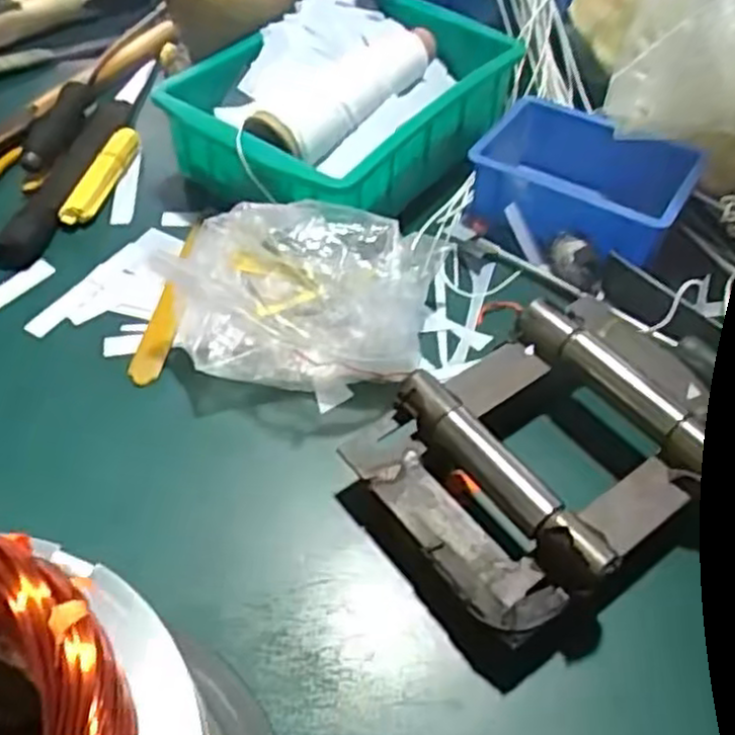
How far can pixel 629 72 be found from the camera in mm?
512

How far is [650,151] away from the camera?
1.726 feet

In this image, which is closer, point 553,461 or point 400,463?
point 400,463

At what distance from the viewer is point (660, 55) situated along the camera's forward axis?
0.50 metres

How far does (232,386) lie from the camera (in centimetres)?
45.3

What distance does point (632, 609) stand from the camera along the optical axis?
0.38 m

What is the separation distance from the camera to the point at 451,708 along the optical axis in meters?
0.35

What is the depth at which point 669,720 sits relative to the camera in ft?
1.13

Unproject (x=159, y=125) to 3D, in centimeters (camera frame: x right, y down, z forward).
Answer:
(-17.2, -20.1, 63.1)

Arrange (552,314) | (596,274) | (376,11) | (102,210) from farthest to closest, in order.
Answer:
(376,11) → (102,210) → (596,274) → (552,314)

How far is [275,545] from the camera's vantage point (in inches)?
15.95

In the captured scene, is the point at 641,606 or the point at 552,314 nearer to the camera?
the point at 641,606

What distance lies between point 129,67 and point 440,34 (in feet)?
0.87

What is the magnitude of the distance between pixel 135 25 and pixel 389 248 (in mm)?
386

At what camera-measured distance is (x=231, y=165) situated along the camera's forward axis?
54.2 centimetres

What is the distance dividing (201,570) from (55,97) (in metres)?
0.43

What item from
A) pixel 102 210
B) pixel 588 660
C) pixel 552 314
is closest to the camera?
pixel 588 660

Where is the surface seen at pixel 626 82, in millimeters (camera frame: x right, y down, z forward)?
(176, -194, 521)

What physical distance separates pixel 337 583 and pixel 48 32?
0.60 metres

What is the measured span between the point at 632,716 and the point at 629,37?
458 mm

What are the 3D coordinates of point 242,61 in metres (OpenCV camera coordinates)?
(-0.092, -0.227, 0.564)

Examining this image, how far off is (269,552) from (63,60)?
20.16 inches

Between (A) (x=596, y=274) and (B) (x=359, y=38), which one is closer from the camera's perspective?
(A) (x=596, y=274)
